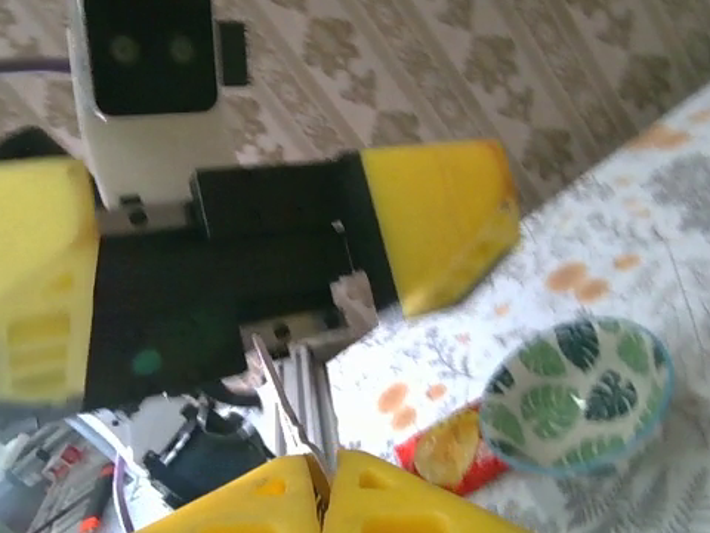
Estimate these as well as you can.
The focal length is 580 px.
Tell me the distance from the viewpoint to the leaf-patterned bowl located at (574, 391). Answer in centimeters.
About 41.7 cm
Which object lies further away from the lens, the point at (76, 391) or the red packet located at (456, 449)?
The red packet located at (456, 449)
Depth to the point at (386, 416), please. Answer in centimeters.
About 56.3 cm
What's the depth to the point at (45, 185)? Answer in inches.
About 3.5 in
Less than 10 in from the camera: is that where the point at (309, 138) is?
No
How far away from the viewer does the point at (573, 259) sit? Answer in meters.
About 0.570 m
